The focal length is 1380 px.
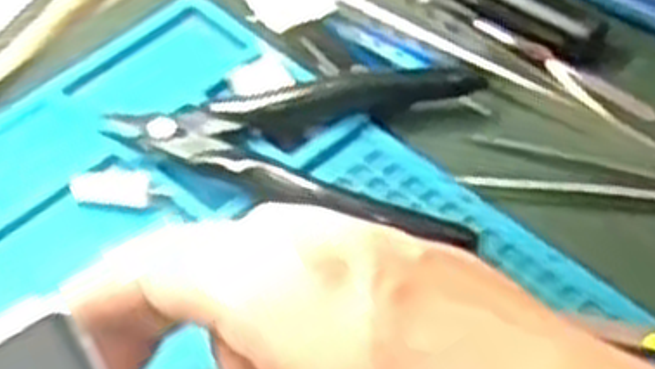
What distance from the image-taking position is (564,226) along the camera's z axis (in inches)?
16.94

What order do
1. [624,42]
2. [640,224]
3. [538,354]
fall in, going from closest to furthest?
[538,354], [640,224], [624,42]

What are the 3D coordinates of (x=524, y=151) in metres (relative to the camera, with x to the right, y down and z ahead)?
(0.065, -0.011, 0.452)

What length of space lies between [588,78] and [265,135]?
0.112 metres

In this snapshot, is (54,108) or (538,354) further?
(54,108)

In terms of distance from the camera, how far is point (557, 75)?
0.470 meters

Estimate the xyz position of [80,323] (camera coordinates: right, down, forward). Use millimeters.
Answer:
(-63, 35, 353)

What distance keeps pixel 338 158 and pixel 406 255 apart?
0.130 m

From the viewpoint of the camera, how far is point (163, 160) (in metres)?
0.438

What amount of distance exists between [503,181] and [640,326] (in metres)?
0.069

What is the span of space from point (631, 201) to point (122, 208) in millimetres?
160

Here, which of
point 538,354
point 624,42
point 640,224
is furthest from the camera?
point 624,42

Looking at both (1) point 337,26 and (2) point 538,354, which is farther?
(1) point 337,26

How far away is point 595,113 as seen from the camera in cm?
45.9

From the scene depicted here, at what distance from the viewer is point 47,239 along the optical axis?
0.428m

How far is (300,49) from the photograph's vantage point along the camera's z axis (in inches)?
19.01

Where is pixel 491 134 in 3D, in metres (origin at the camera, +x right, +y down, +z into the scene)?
(0.054, -0.017, 0.458)

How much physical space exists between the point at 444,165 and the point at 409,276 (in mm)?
139

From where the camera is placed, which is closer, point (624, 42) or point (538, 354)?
point (538, 354)

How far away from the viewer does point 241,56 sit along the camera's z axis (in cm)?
47.6

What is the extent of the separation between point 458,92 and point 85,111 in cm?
12.4

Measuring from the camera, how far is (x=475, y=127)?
46.0 centimetres

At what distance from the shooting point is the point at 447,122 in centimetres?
46.1
